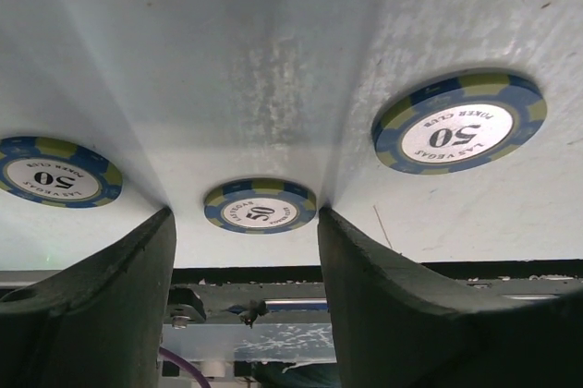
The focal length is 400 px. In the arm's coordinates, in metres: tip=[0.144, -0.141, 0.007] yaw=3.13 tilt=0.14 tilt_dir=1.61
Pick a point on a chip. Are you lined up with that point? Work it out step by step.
Chip: at (50, 171)
Going straight down, the gripper lands at: (245, 215)
Error right in the image ≈ -0.057 m
Error up in the image ≈ 0.036 m
Image right, in the arm's axes = (cos(yaw), sin(yaw)) = (cos(3.13), sin(3.13)) = (-1.000, 0.012)
Image up, in the arm's axes = (-sin(yaw), cos(yaw)) = (-0.012, -1.000)
Move = error right × image right + error up × image up = -0.057 × (-1.000, 0.012) + 0.036 × (-0.012, -1.000) = (0.057, -0.037) m
New position = tip + move = (0.144, -0.141) + (0.057, -0.037) = (0.201, -0.178) m
Length of the move = √(0.057² + (-0.037)²) = 0.068 m
Lined up (within 0.02 m)? 0.068 ≥ 0.02, so no
